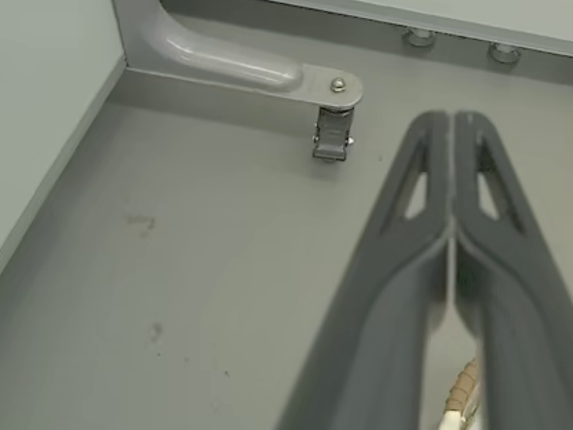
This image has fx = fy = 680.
- By how much does the camera's distance to the spot at pixel (x=323, y=177) exceed its distance to the spot at pixel (x=21, y=408)? Reply in plain English.
- About 110 mm further away.
- As seen in the photo, which lies farther from the camera: the spot at pixel (x=274, y=354) or the spot at pixel (x=288, y=146)? Reply in plain English.
- The spot at pixel (x=288, y=146) is the farther one.
- For this image, determine the depth of the spot at pixel (x=272, y=350). Reply in plain English.
- 548 mm.
